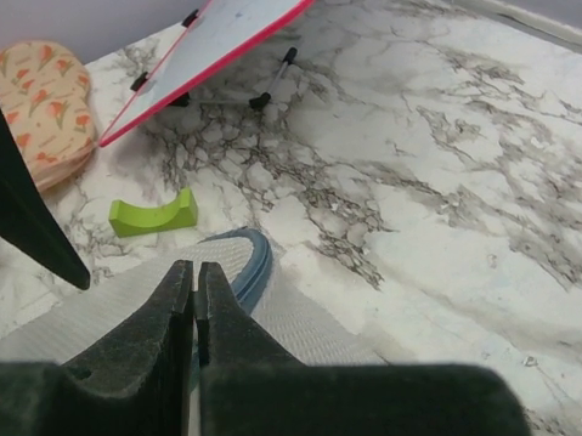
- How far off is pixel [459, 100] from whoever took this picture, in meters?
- ~0.531 m.
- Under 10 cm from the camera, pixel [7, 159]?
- No.
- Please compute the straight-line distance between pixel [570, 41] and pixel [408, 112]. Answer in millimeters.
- ~193 mm.
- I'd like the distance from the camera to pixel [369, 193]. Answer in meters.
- ~0.462 m.
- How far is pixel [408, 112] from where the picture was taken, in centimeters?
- ~52.9 cm.
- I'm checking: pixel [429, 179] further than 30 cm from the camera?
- Yes.
